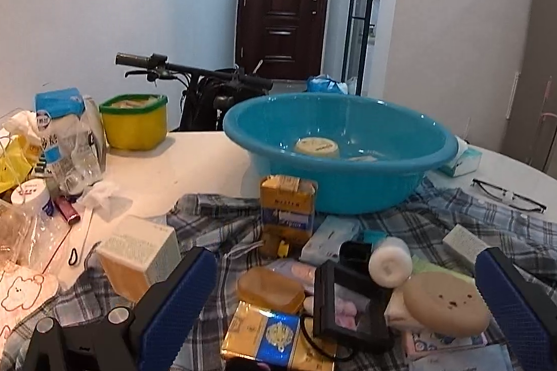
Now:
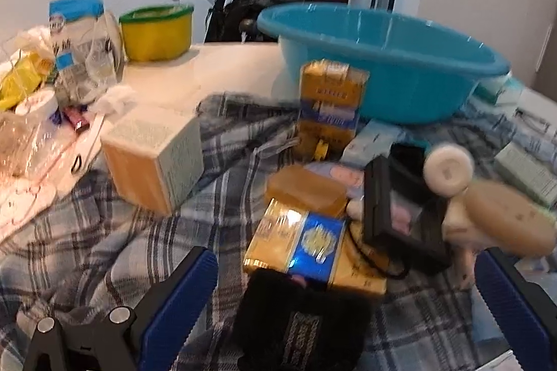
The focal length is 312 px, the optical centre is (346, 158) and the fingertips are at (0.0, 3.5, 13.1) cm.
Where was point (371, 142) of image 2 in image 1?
[326, 240]
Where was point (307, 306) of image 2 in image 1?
out of view
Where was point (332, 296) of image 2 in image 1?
out of view
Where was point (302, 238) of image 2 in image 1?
[265, 332]
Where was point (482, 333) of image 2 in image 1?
out of view
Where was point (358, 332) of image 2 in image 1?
out of view
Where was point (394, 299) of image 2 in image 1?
out of view
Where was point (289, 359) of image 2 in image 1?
out of view
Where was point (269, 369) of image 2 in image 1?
out of view
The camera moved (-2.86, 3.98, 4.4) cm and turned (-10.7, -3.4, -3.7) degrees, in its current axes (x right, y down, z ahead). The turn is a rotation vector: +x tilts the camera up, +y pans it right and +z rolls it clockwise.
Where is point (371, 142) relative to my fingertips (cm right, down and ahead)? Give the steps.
In image 1: (326, 240)
Lens distortion: too large to triangulate
Depth ≈ 29.5 cm
Right of the camera = (x − centre x) × depth / focal length = (371 − 346) × 29.5 / 312 = 2.4 cm
Down from the camera = (y − centre y) × depth / focal length = (142 − 158) × 29.5 / 312 = -1.5 cm
Offset = (right, down, depth) − fingertips = (2.4, -1.5, 29.5) − (0.0, 3.5, 13.1) = (2.4, -5.0, 16.4) cm
Between the fingers? no
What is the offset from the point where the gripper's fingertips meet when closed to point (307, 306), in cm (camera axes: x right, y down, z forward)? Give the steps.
In image 1: out of view, so can't triangulate
Depth ≈ 13.9 cm
Right of the camera ≈ -1.9 cm
Down from the camera ≈ 7.2 cm
Offset = (right, down, depth) − fingertips = (-1.9, 7.2, 13.9) − (0.0, 3.5, 13.1) = (-1.9, 3.7, 0.8) cm
Between the fingers? no
